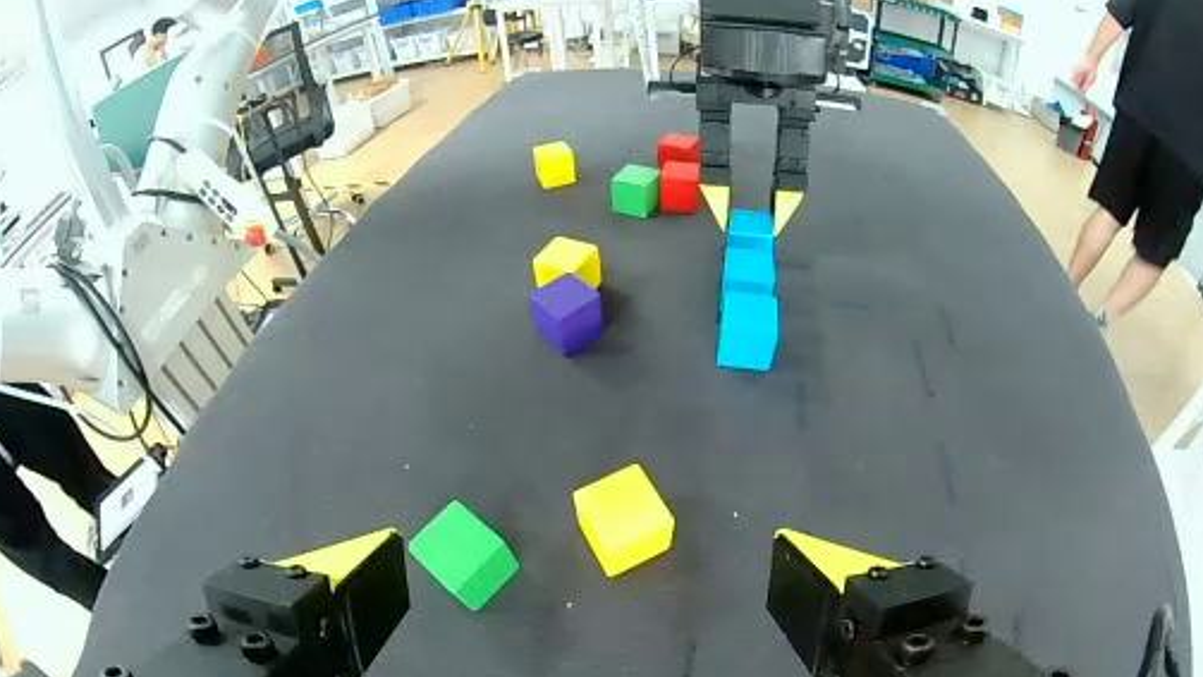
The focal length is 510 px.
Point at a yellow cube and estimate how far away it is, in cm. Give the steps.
Pixel: (625, 520)
Endpoints: (587, 537), (660, 501)
Apparent span = sqrt((660 - 587)^2 + (537 - 501)^2) = 81 px
True span: about 3.1 cm
Distance from the camera = focal length * true span / apparent span = 510 * 3.1 / 81 = 19.5 cm
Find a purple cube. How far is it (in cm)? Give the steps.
Pixel: (568, 307)
Endpoints: (552, 283), (587, 345)
Apparent span = sqrt((587 - 552)^2 + (345 - 283)^2) = 71 px
True span: about 4.1 cm
Distance from the camera = focal length * true span / apparent span = 510 * 4.1 / 71 = 29.5 cm
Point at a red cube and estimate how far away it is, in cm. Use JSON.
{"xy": [678, 175], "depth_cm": 37.5}
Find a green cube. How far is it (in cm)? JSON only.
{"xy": [460, 551], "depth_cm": 18.1}
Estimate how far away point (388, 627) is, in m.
0.090
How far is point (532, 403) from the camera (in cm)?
26.9
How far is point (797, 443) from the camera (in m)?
0.240
